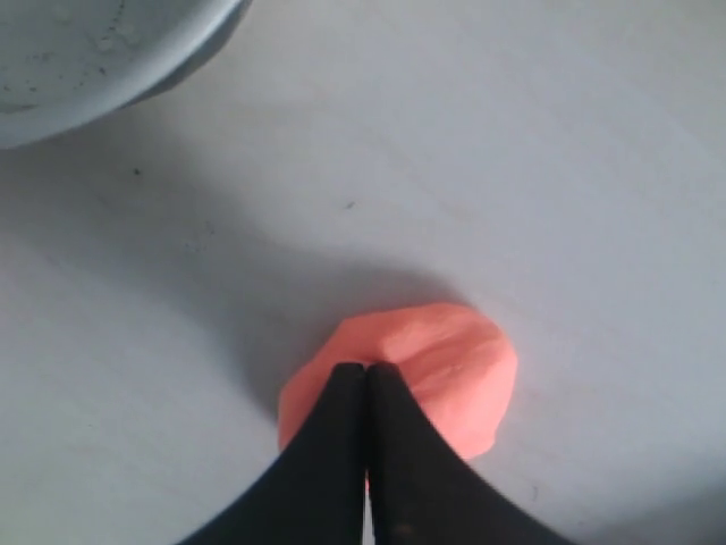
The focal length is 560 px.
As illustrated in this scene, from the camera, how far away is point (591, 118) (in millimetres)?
133

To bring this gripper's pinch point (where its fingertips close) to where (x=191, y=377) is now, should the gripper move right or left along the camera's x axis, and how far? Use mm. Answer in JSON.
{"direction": "left", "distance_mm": 44}

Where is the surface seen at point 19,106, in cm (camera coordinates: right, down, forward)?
(-7.8, -3.3, 12.9)

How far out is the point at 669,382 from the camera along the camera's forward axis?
13.3cm

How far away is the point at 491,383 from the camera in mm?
122

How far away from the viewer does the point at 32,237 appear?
14.5 cm

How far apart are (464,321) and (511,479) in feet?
0.139

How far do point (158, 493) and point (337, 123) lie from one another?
0.103 meters

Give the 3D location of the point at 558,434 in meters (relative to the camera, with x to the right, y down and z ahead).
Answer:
(0.047, 0.044, 0.135)

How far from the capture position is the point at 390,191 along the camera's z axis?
0.450ft

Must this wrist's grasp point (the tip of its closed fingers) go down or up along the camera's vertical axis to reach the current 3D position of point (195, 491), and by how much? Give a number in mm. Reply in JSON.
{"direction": "down", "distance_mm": 27}

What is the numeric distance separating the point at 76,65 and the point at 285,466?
0.361 ft

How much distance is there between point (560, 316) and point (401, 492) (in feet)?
0.258

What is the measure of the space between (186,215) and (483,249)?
74 millimetres

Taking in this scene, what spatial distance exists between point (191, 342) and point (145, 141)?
52 millimetres

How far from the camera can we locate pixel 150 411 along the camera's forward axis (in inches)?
5.62

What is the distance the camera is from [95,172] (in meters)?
0.143

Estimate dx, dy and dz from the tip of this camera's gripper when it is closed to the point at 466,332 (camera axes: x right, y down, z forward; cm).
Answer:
(2.2, -1.5, 0.6)

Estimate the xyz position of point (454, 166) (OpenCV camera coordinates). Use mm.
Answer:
(23, -20, 136)

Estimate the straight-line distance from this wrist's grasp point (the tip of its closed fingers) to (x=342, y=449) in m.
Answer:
0.038

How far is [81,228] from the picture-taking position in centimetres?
14.4

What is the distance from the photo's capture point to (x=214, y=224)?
0.462 ft
